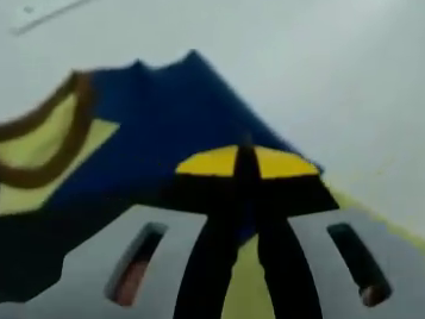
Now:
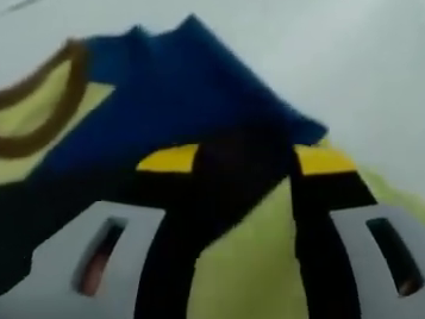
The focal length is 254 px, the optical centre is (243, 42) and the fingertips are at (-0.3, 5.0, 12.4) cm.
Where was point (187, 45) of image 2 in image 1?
[188, 80]
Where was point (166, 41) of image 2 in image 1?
[167, 74]
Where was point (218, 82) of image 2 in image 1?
[218, 121]
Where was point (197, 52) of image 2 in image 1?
[197, 88]
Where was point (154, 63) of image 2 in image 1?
[155, 97]
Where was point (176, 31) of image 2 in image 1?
[178, 66]
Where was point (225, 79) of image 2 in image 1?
[225, 117]
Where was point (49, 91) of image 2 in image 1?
[56, 125]
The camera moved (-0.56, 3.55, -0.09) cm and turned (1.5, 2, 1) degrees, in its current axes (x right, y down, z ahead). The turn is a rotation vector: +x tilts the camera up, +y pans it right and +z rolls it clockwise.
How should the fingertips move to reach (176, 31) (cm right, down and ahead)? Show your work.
Same point in image 1: (178, 66)
Lens distortion: small
Corrected for the turn = (178, 66) rotated by (-1.5, -2, -1) degrees = (169, 74)
Parallax in y = 74 − 31 = 43 px
Pixels from centre = 74 − 42 = 32 px
Depth = (focal length × move down − pixels from centre × move ahead) ÷ parallax = (254 × 3.55 − 32 × (-0.09)) ÷ 43 = (901.7 − (-2.88)) ÷ 43 = 904.58 ÷ 43 = 21.0 cm
Right of the camera ≈ -5.7 cm
Down from the camera ≈ -0.9 cm
From the fingertips = (right, down, depth) − fingertips = (-5.7, -0.9, 21.0) − (-0.3, 5.0, 12.4) = (-5.4, -5.9, 8.6) cm
Would the fingertips close on that exact spot? no
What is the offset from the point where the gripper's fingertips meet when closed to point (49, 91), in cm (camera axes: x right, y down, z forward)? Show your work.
Same point in image 1: (56, 125)
Lens distortion: too large to triangulate
Depth by eye ≈ 15.1 cm
Right of the camera ≈ -15.1 cm
Down from the camera ≈ 3.8 cm
From the fingertips = (right, down, depth) − fingertips = (-15.1, 3.8, 15.1) − (-0.3, 5.0, 12.4) = (-14.8, -1.2, 2.7) cm
Would the fingertips close on that exact spot? no
